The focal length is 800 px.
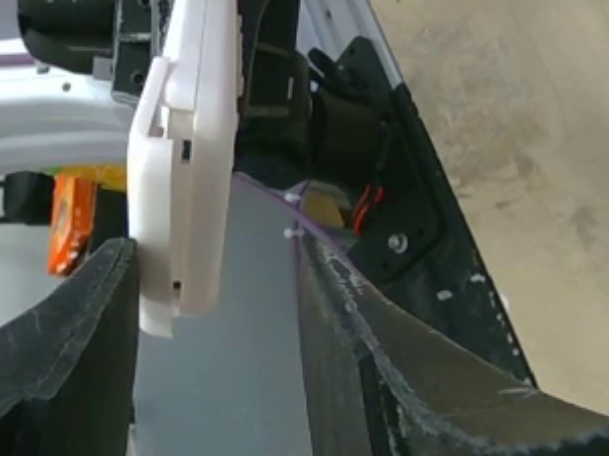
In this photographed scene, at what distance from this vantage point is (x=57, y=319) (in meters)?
0.097

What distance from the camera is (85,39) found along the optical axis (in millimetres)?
379

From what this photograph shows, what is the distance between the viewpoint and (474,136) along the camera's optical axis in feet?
1.717

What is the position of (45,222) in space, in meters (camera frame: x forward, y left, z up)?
(2.587, 0.865, 0.016)

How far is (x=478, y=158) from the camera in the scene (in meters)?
0.517

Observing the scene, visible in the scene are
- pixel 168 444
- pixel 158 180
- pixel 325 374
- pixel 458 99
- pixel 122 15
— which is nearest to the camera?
pixel 325 374

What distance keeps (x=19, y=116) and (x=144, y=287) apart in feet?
1.125

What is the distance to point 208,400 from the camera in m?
0.758

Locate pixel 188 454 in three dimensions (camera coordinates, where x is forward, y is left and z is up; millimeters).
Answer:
(773, 112, -216)

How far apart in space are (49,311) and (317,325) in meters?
0.039

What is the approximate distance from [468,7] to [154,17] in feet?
1.161

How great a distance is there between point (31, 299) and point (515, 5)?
7.731ft

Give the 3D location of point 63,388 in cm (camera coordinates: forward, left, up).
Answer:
(7.9, 2.4, -1.6)

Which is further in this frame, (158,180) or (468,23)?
(468,23)

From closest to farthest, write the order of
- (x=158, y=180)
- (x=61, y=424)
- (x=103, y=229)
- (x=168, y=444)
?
(x=61, y=424) → (x=158, y=180) → (x=168, y=444) → (x=103, y=229)

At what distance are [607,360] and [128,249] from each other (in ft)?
1.138

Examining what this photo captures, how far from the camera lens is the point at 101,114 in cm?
46.0

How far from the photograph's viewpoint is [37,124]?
18.67 inches

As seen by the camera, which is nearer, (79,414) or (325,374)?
(79,414)

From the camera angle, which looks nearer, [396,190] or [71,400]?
[71,400]

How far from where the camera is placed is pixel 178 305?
16.6 centimetres

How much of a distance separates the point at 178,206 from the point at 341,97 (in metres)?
0.446

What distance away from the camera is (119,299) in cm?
11.6
